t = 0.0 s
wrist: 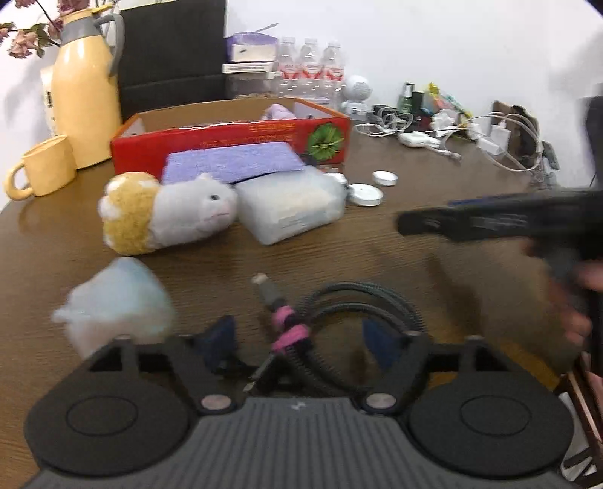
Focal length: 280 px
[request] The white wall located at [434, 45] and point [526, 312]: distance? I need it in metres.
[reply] About 0.908 m.
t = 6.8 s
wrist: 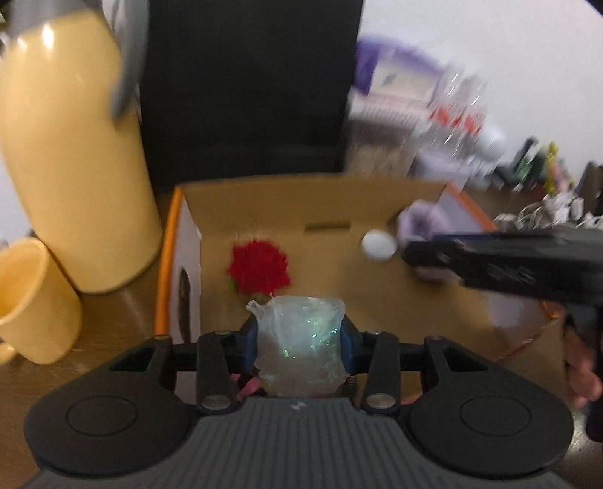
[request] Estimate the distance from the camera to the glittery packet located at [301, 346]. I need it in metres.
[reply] About 0.124 m.
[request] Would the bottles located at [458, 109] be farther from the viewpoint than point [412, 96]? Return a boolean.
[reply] True
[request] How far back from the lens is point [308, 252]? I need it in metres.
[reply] About 0.296 m.
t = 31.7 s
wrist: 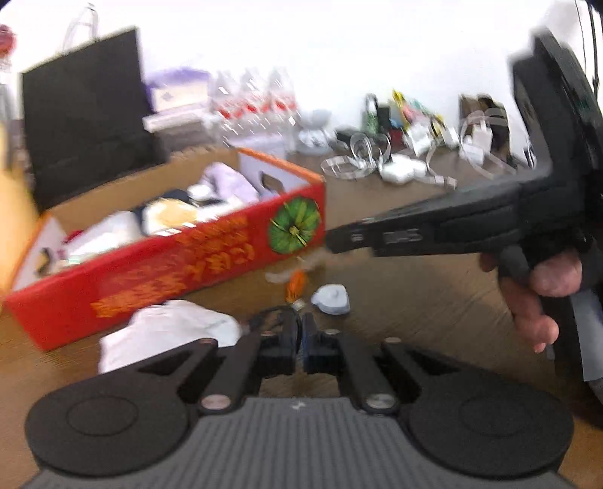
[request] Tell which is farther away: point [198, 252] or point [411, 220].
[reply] Point [198, 252].
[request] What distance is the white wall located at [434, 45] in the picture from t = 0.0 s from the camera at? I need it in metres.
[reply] About 0.666 m.
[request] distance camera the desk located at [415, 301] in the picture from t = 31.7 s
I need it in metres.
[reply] About 0.223 m.
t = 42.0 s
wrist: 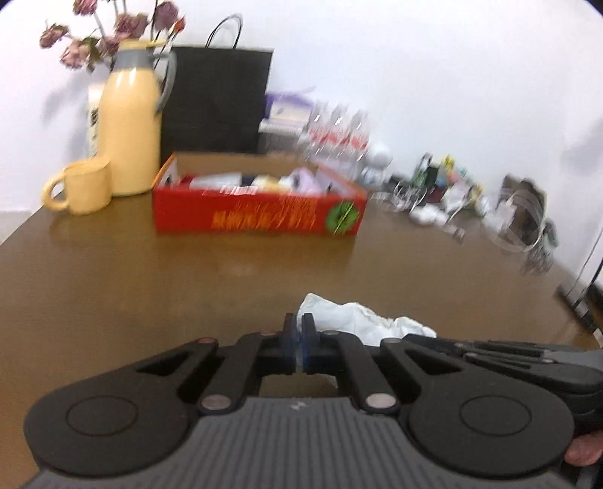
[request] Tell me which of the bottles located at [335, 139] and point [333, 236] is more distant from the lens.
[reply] The bottles located at [335, 139].
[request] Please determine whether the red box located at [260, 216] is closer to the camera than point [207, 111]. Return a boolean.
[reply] True
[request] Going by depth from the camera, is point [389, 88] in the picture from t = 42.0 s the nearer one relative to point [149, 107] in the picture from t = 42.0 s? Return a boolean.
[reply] False
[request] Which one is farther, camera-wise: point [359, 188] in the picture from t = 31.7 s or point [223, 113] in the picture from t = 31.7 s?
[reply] Point [223, 113] in the picture from t = 31.7 s.
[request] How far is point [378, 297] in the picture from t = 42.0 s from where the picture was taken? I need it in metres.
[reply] About 0.328 m.
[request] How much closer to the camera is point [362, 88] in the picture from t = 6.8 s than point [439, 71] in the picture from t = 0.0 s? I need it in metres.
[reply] 0.457 m.
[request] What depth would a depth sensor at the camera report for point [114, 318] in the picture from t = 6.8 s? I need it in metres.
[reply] About 0.213 m.
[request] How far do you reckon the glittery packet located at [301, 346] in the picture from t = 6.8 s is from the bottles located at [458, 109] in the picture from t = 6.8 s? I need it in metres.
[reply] About 0.482 m.
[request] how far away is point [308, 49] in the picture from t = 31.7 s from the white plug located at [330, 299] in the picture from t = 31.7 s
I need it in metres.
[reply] About 0.608 m.
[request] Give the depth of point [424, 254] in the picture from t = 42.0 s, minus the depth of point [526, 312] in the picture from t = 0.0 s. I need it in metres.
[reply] 0.275 m.
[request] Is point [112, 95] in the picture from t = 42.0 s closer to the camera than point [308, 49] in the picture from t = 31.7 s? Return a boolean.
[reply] True
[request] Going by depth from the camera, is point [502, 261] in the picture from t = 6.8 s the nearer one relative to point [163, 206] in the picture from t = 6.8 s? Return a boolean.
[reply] True
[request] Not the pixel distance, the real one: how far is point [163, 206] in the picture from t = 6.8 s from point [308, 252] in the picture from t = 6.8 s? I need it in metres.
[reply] About 0.191 m.
